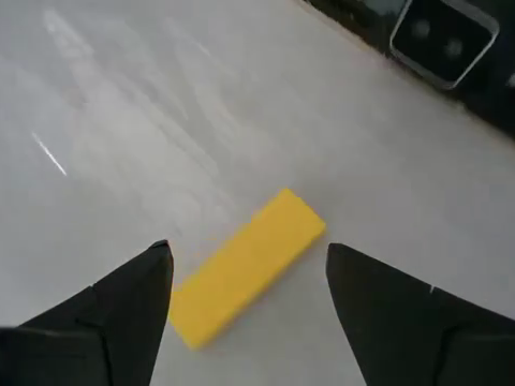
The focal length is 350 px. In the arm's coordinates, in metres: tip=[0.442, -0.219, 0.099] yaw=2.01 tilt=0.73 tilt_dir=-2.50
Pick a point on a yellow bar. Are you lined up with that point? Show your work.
Yellow bar: at (244, 267)
Going straight down, the gripper lands at: (267, 286)
Offset right in the picture: about -0.012 m
Offset up in the picture: about 0.010 m
Picture right, in the arm's axes = (cos(yaw), sin(yaw)) = (cos(2.01), sin(2.01)) = (-0.425, 0.905)
Picture up, in the arm's axes = (-sin(yaw), cos(yaw)) = (-0.905, -0.425)
Move = offset right * picture right + offset up * picture up = -0.012 * (-0.425, 0.905) + 0.010 * (-0.905, -0.425) = (-0.004, -0.015) m
Goal = tip + move = (0.442, -0.219) + (-0.004, -0.015) = (0.438, -0.234) m
Distance to move = sqrt((-0.004)^2 + (-0.015)^2) = 0.016 m
Lined up (within 0.02 m)? 0.016 < 0.02, so yes
